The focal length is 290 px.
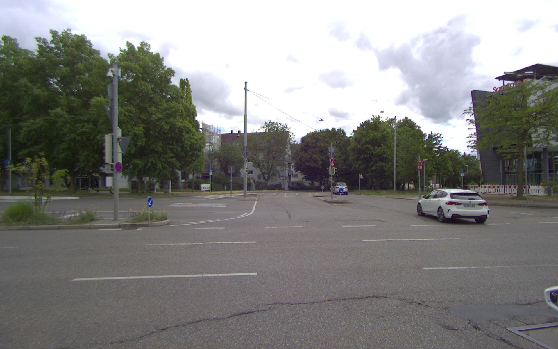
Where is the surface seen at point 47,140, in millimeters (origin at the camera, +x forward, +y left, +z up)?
(26945, 22014, 3292)

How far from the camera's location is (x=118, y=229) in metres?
10.2

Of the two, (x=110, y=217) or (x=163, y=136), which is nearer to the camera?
(x=110, y=217)

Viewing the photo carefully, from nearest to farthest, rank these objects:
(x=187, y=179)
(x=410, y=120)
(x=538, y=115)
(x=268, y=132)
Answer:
(x=538, y=115), (x=187, y=179), (x=410, y=120), (x=268, y=132)

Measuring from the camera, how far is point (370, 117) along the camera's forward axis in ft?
170

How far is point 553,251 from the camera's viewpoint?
6757 mm

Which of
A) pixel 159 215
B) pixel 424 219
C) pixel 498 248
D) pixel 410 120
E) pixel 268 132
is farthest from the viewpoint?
pixel 268 132

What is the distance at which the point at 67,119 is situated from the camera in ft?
86.2

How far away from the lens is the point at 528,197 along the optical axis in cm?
2378

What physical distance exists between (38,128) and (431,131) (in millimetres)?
60055

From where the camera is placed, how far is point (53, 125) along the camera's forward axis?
87.3ft

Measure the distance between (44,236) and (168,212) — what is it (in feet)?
21.6

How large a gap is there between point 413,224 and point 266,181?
4655 cm

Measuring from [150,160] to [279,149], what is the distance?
1567 inches

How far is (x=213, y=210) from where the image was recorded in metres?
16.2

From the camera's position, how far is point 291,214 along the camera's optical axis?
15.1 metres

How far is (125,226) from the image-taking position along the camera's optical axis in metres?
10.9

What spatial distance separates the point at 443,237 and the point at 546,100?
21934 millimetres

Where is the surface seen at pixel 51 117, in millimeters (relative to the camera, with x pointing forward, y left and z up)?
(25251, 20321, 4964)

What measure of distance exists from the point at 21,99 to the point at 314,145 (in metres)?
42.8

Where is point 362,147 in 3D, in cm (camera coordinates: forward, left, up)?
(4444, -1259, 439)

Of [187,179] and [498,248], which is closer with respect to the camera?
[498,248]
